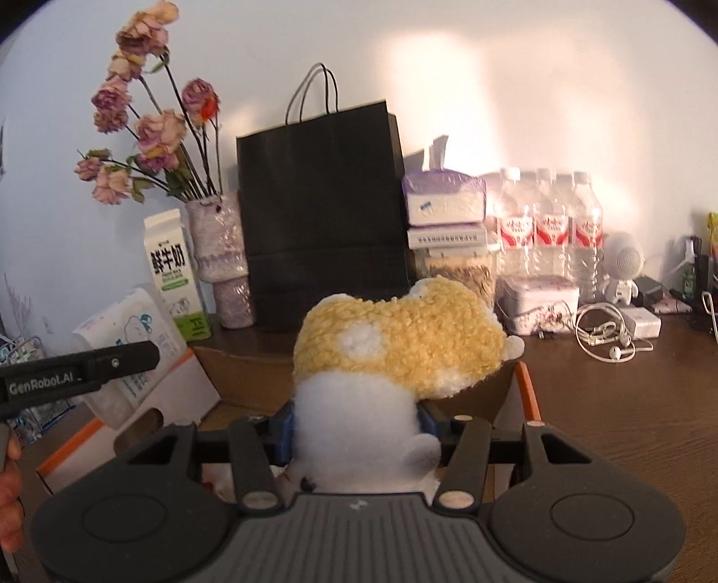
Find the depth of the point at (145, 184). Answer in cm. Approximately 45.1 cm.
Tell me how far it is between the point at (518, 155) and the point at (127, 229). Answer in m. My estimate is 0.889 m.
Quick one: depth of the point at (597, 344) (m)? Estimated at 0.355 m.
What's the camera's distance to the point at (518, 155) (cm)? Maybe 43.7 cm.
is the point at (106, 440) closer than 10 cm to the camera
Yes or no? no
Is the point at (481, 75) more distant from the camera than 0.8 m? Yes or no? no
